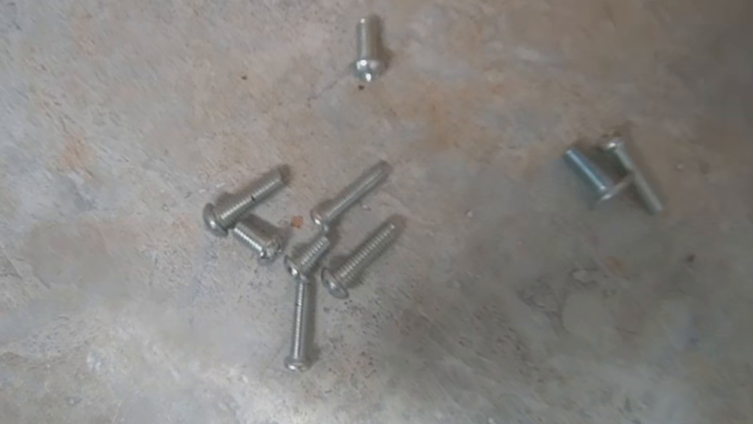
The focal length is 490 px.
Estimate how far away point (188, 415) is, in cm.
14.8
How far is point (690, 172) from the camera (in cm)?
12.5
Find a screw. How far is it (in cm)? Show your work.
Position in the image: (337, 279)
Endpoints: (327, 288), (399, 233)
Size in the image = sqrt((399 - 327)**2 + (288 - 233)**2) = 91 px
Actual size ~ 2.4 cm
Distance = focal length * actual size / size in the image = 490 * 2.4 / 91 = 12.9 cm
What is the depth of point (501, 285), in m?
0.13
